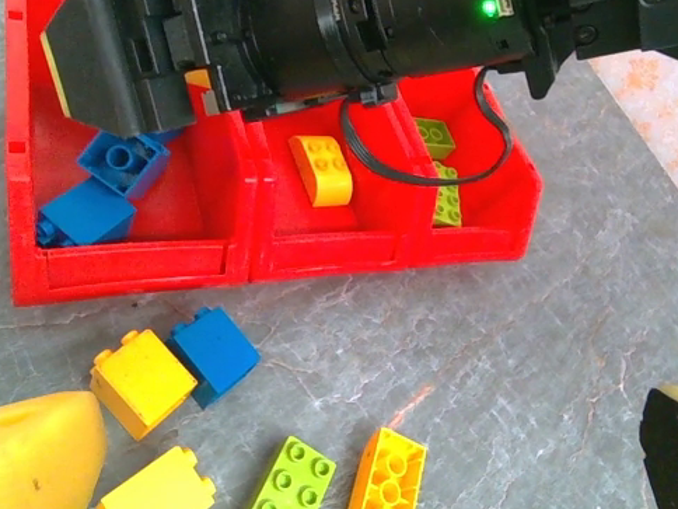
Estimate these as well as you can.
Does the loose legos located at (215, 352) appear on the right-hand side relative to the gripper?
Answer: no
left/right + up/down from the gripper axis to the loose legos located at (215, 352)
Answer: left 0.082 m, down 0.123 m
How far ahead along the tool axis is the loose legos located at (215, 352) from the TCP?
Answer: 0.161 m
